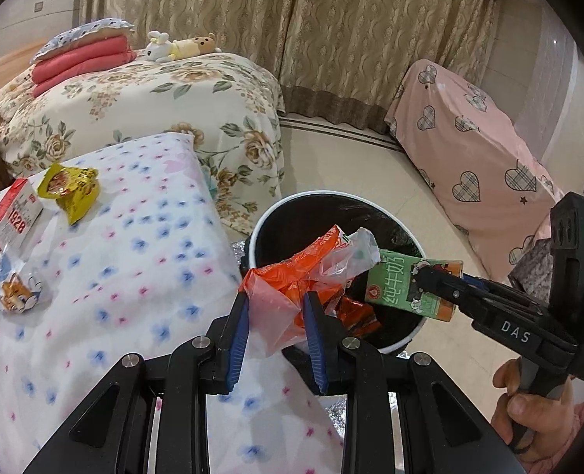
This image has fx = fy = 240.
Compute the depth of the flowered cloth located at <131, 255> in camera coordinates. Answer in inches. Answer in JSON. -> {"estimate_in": 6}
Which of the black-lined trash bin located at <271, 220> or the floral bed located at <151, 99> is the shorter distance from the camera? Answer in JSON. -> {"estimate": "black-lined trash bin"}
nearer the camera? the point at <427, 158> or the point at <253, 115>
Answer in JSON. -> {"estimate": "point at <253, 115>"}
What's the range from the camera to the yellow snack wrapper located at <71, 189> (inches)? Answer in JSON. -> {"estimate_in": 6}
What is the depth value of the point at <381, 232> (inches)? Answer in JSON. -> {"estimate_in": 12}
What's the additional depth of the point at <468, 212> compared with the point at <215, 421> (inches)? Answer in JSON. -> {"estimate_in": 39}
